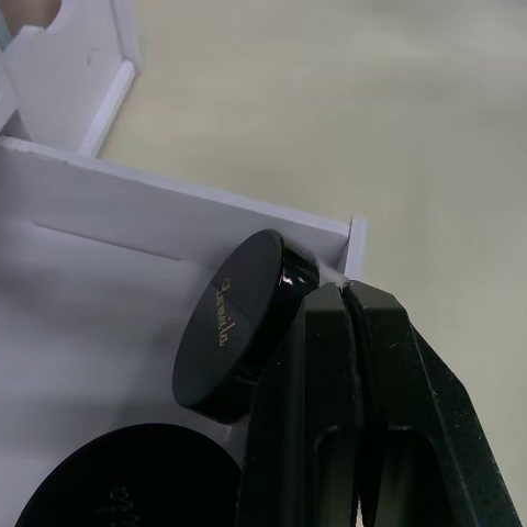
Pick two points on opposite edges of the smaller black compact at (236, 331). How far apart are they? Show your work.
Real size ≈ 4.7 cm
Edge pixels: (192, 410), (286, 244)
Size in the image = √((286 − 192)² + (410 − 244)²) = 191 px
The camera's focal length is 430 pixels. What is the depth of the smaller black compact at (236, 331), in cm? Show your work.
Distance from the camera = focal length × real size / size in the image = 430 × 4.7 / 191 = 10.6 cm
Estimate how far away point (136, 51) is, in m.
0.241
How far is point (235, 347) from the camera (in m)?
0.100
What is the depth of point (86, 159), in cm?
13.8
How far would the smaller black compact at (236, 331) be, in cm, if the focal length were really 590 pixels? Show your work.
Distance from the camera = focal length × real size / size in the image = 590 × 4.7 / 191 = 14.5 cm
